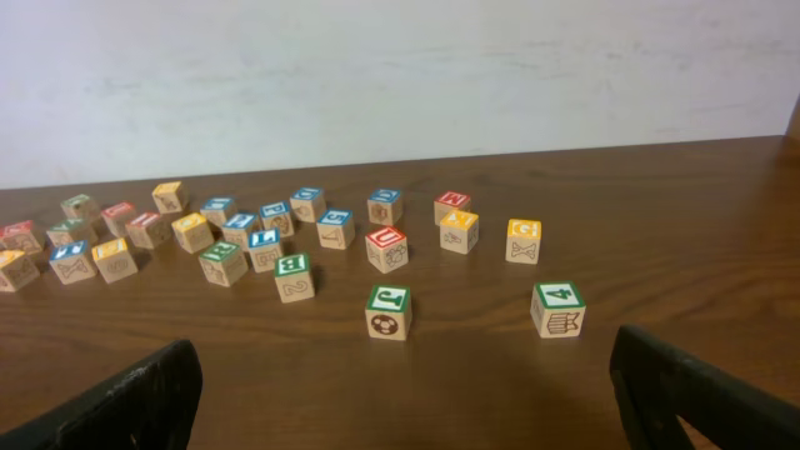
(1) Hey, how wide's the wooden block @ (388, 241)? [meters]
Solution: 0.043 metres
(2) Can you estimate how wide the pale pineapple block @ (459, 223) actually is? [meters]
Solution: 0.037 metres
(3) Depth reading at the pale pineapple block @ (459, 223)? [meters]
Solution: 0.402 metres
